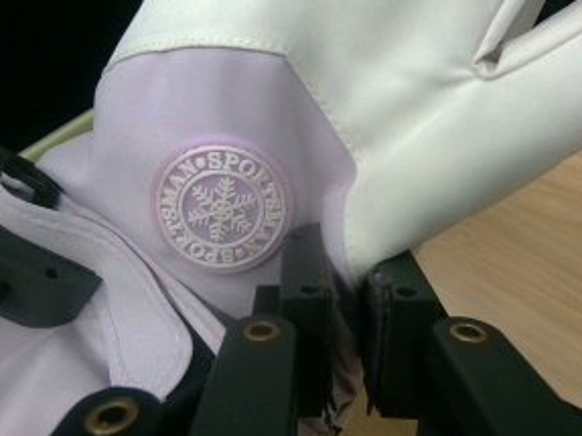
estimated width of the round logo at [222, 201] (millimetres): 27
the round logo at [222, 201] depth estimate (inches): 3.4
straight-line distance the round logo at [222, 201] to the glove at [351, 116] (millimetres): 30
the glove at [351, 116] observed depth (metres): 0.086
